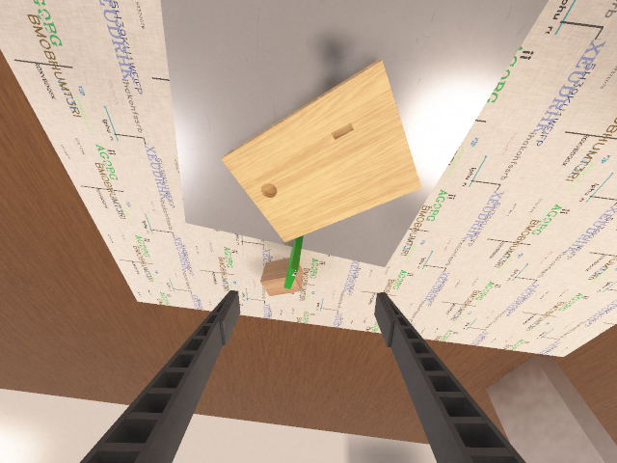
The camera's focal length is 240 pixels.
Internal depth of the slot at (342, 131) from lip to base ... 6 millimetres
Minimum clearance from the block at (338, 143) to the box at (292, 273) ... 5 millimetres
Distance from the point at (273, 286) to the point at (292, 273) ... 94 millimetres
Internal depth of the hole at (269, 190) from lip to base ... 13 millimetres
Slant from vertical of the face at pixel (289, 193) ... 90 deg
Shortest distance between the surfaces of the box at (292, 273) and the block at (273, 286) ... 7 millimetres
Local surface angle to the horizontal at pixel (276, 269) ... 90 deg
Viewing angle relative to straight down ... 37 deg
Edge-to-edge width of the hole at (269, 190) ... 23 millimetres
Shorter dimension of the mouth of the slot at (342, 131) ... 9 millimetres
